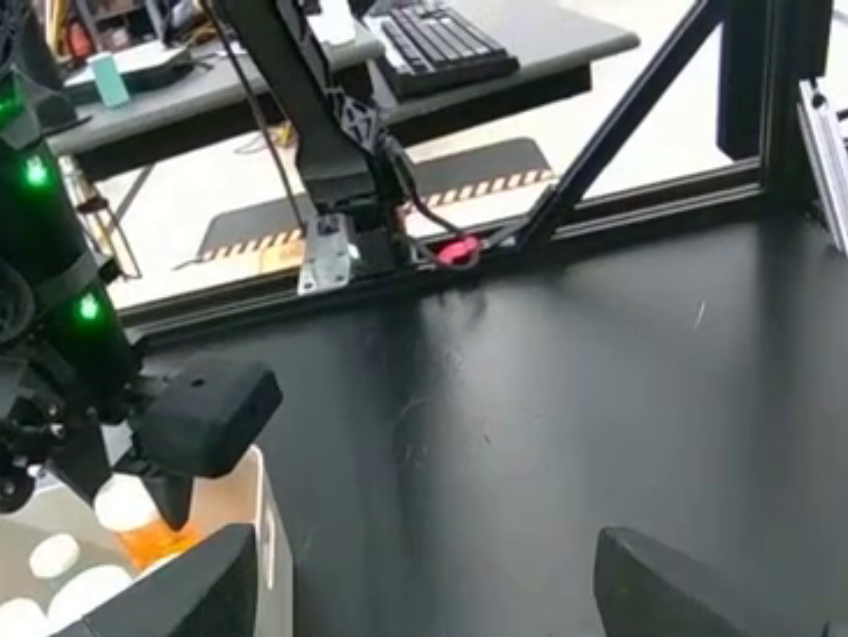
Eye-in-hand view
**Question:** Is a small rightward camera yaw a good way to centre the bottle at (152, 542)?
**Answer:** No

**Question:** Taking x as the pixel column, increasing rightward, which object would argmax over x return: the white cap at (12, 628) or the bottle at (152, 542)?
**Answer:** The bottle

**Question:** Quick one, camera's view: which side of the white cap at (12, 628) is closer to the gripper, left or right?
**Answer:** Right

